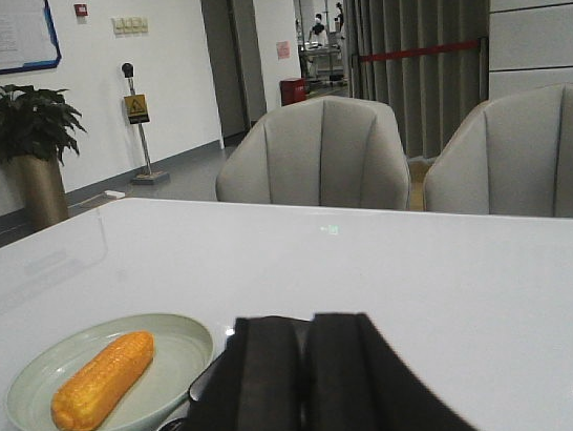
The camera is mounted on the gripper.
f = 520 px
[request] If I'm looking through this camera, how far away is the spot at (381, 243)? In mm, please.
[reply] 798 millimetres
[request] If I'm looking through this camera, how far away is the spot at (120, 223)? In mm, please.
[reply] 1053 millimetres
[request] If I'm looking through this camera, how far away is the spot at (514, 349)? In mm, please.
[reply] 510 millimetres
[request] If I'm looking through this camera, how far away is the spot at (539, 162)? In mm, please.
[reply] 1065 millimetres
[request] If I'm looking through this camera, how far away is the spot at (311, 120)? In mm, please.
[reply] 1295 millimetres
